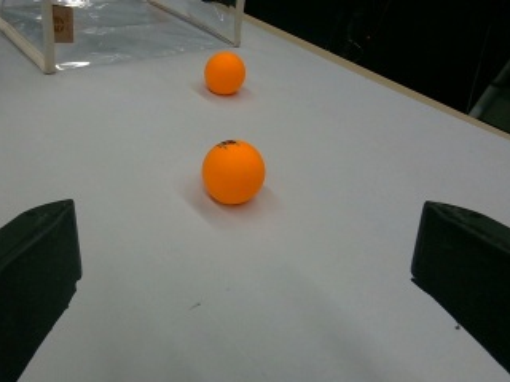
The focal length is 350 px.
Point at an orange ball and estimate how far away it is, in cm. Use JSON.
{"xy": [235, 169], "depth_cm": 20.1}
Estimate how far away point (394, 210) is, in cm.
24.7
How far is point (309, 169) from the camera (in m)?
0.269
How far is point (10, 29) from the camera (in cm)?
36.4
